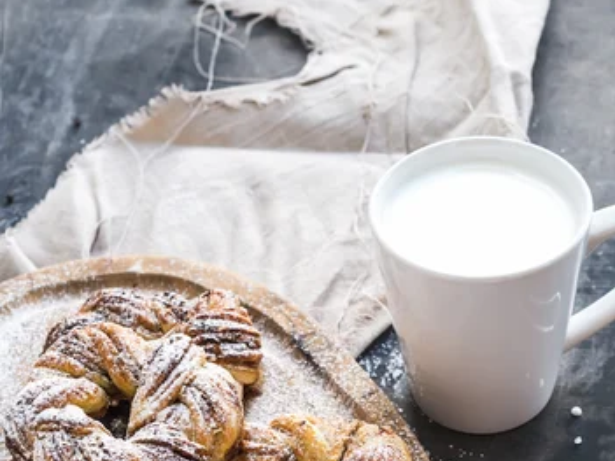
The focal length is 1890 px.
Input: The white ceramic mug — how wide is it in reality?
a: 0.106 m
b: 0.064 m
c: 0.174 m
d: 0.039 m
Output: a
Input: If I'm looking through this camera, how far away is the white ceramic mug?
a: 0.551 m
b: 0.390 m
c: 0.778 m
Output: c
